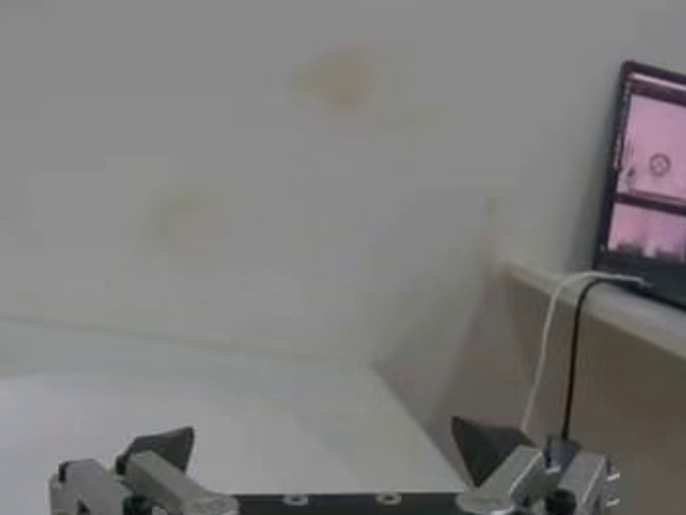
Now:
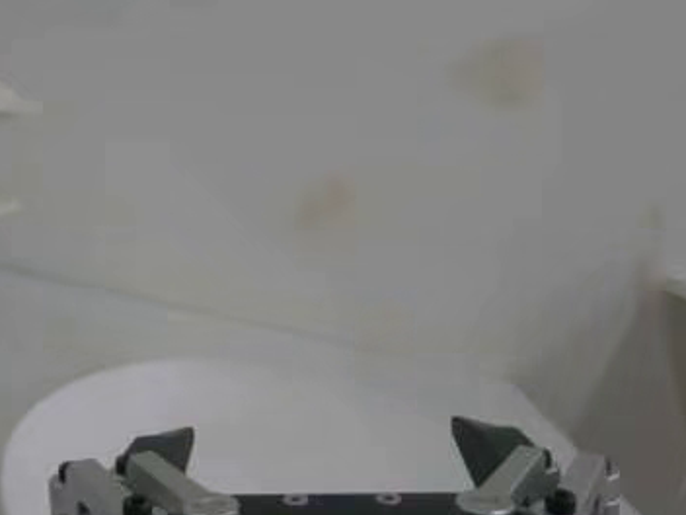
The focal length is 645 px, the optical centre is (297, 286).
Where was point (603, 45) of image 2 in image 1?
[429, 52]
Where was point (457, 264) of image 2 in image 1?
[311, 262]
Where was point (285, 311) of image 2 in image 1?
[149, 318]
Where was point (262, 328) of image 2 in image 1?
[126, 337]
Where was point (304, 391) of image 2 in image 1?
[150, 395]
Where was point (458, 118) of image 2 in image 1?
[301, 124]
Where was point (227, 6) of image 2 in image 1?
[64, 26]
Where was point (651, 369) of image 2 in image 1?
[500, 347]
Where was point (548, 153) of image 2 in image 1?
[387, 153]
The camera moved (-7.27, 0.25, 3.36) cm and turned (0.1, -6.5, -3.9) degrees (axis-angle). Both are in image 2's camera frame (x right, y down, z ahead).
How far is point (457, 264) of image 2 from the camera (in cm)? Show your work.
Match in image 1: (311, 262)
Lens distortion: small
Corrected for the turn = (311, 262) rotated by (-0.1, 6.5, 3.9) degrees = (386, 266)
Disparity in x = 386 - 457 = -71 px
Pixels from centre = 386 - 297 = 89 px
Depth = (focal length × move right - pixels from centre × move ahead) / disparity = (645 × (-7.27) - 89 × 3.36) / (-71) = (-4689.15 - 299.04) / (-71) = -4988.19 / (-71) = 70.3 cm
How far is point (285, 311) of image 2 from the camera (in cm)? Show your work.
Match in image 1: (149, 318)
Lens distortion: small
Corrected for the turn = (149, 318) rotated by (-0.1, 6.5, 3.9) degrees = (223, 311)
Disparity in x = 223 - 285 = -62 px
Pixels from centre = 223 - 297 = -74 px
Depth = (focal length × move right - pixels from centre × move ahead) / disparity = (645 × (-7.27) - (-74) × 3.36) / (-62) = (-4689.15 - (-248.64)) / (-62) = -4440.51 / (-62) = 71.6 cm
